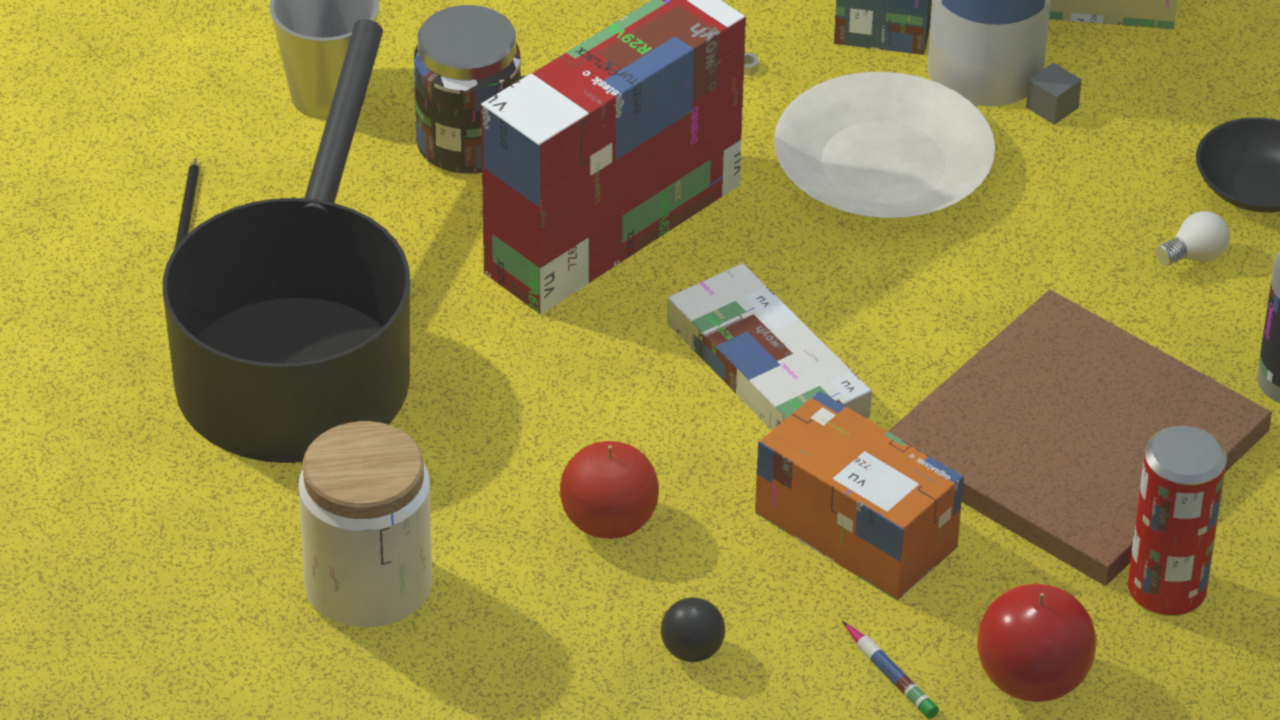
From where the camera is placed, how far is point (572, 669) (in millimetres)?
2896

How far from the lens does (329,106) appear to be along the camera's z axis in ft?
10.750

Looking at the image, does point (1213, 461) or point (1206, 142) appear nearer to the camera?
point (1213, 461)

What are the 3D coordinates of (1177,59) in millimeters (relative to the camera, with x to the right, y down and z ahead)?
(409, -229, 3351)

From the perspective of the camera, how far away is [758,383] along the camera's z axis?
10.018ft

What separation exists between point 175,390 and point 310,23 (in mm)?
364

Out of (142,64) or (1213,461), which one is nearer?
(1213,461)

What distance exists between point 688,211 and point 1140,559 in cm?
48.2

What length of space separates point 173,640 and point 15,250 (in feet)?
1.327

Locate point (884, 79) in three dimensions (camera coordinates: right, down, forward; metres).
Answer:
(0.183, -0.210, 3.299)

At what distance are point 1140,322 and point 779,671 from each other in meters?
0.428

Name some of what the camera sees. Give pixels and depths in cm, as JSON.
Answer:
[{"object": "nut", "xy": [752, 64], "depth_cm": 332.7}, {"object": "cup", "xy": [316, 46], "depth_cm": 322.4}]

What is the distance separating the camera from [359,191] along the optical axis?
127.22 inches

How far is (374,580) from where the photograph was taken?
9.457ft

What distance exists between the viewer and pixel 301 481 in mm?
2877

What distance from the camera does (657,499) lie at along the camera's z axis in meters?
2.967

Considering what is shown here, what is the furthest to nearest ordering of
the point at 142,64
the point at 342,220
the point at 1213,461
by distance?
the point at 142,64 > the point at 342,220 > the point at 1213,461

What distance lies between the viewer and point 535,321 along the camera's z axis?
123.40 inches
